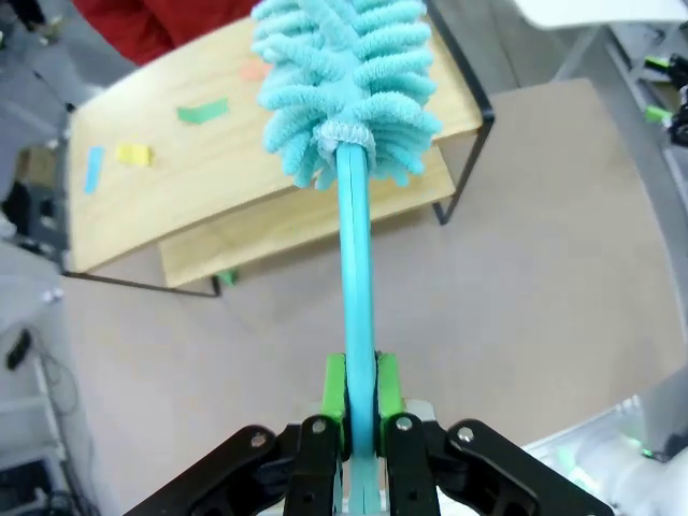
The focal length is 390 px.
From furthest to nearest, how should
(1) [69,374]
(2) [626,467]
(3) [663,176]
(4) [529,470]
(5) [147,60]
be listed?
(1) [69,374] → (3) [663,176] → (5) [147,60] → (2) [626,467] → (4) [529,470]

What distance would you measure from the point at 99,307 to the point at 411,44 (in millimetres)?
791

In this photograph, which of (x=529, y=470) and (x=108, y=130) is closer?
(x=529, y=470)

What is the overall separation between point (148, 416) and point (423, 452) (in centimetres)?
71.8

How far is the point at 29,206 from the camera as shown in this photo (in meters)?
1.424

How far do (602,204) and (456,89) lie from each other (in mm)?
468

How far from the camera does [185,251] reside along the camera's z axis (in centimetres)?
49.6

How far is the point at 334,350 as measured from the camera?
613 mm

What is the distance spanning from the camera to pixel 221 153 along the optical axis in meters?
0.309

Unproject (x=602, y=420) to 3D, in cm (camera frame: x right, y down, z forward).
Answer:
(53.7, 33.0, 65.8)

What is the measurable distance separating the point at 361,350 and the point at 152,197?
0.910 feet

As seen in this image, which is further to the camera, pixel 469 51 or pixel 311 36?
pixel 469 51

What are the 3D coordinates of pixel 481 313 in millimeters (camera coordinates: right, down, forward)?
(208, 76, 592)

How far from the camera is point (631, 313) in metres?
0.555

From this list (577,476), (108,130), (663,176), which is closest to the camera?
(108,130)

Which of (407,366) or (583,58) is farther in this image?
(583,58)

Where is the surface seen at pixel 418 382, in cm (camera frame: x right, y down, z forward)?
(10.9, 18.4, 59.0)

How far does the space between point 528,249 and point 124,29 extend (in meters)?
0.781

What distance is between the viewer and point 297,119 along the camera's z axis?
4.89 inches

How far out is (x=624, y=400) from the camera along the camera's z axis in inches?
21.13

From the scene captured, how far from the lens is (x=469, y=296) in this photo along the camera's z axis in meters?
0.598

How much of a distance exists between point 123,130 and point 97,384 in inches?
22.91

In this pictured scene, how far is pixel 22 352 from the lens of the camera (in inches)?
67.40
